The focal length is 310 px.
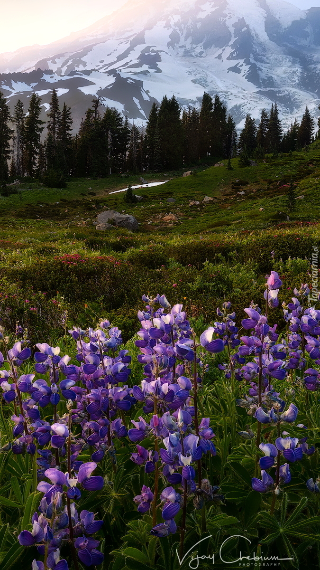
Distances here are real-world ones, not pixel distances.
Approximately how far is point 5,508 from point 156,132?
2840 inches

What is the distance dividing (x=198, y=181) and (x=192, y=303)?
4519cm

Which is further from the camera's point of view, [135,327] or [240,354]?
[135,327]

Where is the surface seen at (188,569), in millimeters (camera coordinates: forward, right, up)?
(1227, 114, -1121)

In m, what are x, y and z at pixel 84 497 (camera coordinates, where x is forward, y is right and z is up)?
(1.52, -0.37, -1.04)

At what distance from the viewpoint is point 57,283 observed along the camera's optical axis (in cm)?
749

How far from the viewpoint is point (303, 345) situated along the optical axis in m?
2.51

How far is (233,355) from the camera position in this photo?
2.54 meters

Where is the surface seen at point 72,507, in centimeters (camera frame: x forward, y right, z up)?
(110, -31, -78)

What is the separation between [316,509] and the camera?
4.93 ft

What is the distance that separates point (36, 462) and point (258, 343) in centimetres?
120

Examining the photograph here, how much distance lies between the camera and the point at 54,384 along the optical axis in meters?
1.49

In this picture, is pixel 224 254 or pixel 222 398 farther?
pixel 224 254

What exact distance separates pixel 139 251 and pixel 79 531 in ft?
32.0

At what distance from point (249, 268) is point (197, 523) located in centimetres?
703

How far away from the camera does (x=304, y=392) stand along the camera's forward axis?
2.26m

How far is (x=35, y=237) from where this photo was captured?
1689 centimetres

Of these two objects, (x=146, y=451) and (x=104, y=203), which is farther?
(x=104, y=203)

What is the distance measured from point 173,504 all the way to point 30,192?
43.3m

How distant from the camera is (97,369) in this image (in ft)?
5.33

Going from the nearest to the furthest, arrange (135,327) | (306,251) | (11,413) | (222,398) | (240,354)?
(240,354)
(222,398)
(11,413)
(135,327)
(306,251)

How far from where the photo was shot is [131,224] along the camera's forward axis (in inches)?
944

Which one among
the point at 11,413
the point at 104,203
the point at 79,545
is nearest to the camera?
the point at 79,545
